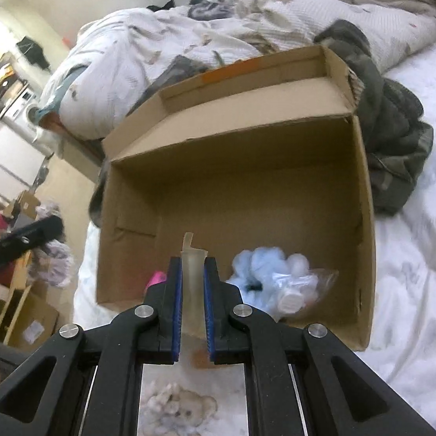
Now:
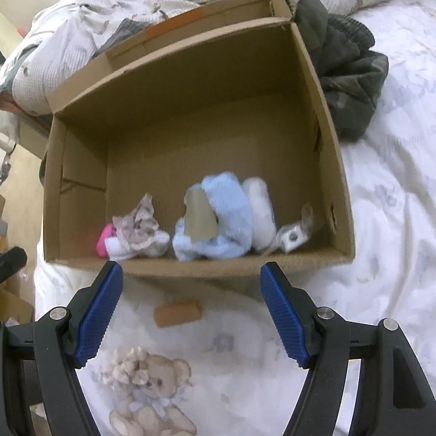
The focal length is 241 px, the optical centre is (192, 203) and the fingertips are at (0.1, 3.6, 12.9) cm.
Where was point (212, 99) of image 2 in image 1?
[265, 165]
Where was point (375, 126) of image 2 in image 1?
[412, 201]
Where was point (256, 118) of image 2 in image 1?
[305, 189]
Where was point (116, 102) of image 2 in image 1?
[174, 161]
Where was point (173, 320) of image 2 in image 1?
[208, 364]
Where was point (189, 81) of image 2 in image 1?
[247, 152]
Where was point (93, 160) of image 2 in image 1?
[145, 208]
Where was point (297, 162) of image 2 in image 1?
[337, 238]
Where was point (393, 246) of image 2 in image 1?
[407, 319]
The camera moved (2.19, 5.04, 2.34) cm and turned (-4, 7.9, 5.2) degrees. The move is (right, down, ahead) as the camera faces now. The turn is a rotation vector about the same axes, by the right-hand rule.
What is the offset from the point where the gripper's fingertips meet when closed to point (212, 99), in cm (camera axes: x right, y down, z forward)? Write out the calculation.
Match in image 1: (265, 165)
Lens distortion: too large to triangulate
Depth ≈ 26.0 cm
Right of the camera ≈ 2.3 cm
Down from the camera ≈ -12.1 cm
From the fingertips = (right, down, depth) - fingertips = (2.3, -12.1, 26.0) - (0.1, 3.6, 12.9) = (2.2, -15.7, 13.1) cm
Would the fingertips close on that exact spot? no
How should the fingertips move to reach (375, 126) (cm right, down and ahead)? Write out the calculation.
Match in image 1: (412, 201)
Lens distortion: too large to triangulate
Depth ≈ 21.3 cm
Right of the camera ≈ 21.5 cm
Down from the camera ≈ -9.2 cm
From the fingertips = (right, down, depth) - fingertips = (21.5, -9.2, 21.3) - (0.1, 3.6, 12.9) = (21.4, -12.8, 8.4) cm
Would the fingertips close on that exact spot? no
